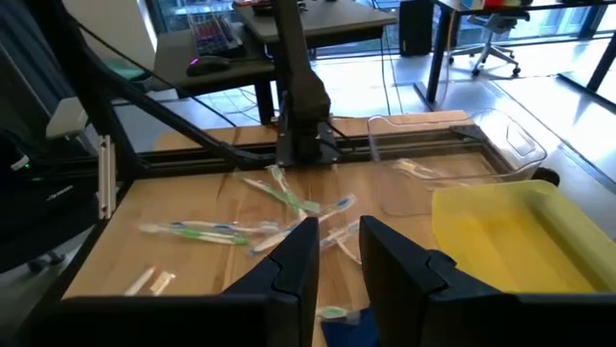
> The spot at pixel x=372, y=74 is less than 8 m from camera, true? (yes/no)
yes
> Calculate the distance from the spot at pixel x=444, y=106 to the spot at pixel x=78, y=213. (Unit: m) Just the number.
2.60
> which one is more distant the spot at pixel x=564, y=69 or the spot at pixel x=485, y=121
spot at pixel x=564, y=69
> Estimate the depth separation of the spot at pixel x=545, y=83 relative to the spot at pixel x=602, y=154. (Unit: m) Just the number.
0.88
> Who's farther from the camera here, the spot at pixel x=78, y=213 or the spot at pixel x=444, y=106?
spot at pixel x=444, y=106
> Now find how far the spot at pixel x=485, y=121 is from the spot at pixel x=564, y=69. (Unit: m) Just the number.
3.29
